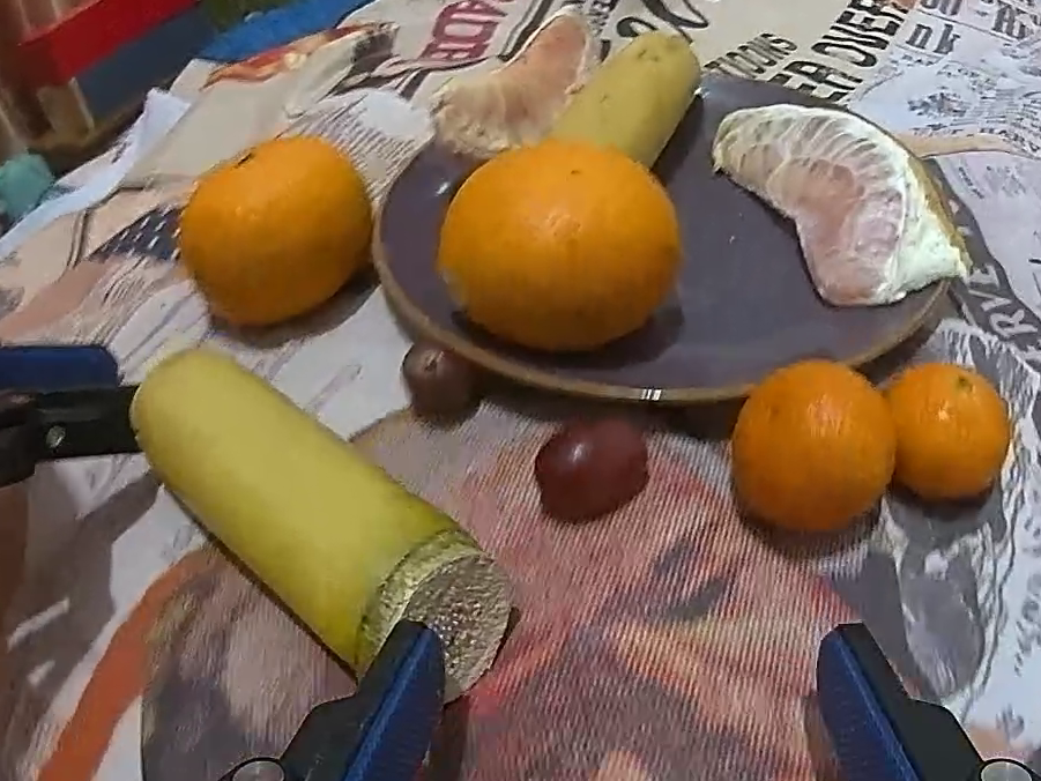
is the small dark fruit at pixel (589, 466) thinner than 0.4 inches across No
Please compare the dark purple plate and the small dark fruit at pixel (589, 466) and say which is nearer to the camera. The small dark fruit
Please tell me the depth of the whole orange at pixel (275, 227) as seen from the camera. 7.2 inches
